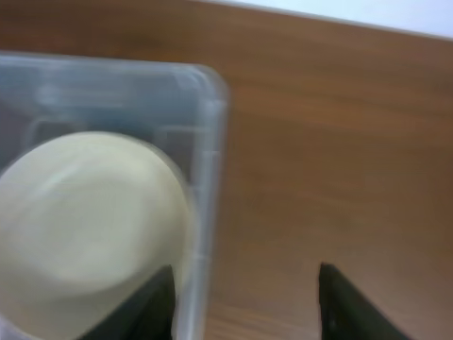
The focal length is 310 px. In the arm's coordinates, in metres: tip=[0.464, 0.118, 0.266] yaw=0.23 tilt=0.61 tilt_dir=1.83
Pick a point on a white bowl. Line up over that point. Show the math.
White bowl: pixel (84, 218)
Spot straight below the gripper: (246, 239)
Error right in the image ≈ -0.189 m
Error up in the image ≈ 0.023 m
Image right, in the arm's axes = (cos(yaw), sin(yaw)) = (cos(0.23), sin(0.23)) = (0.974, 0.228)
Image up, in the arm's axes = (-sin(yaw), cos(yaw)) = (-0.228, 0.974)
Move = error right × image right + error up × image up = -0.189 × (0.974, 0.228) + 0.023 × (-0.228, 0.974) = (-0.189, -0.021) m
Goal = tip + move = (0.464, 0.118) + (-0.189, -0.021) = (0.275, 0.097) m
Length of the move = √((-0.189)² + (-0.021)²) = 0.190 m
Lined up before moving (within 0.02 m)? 0.190 ≥ 0.02, so no
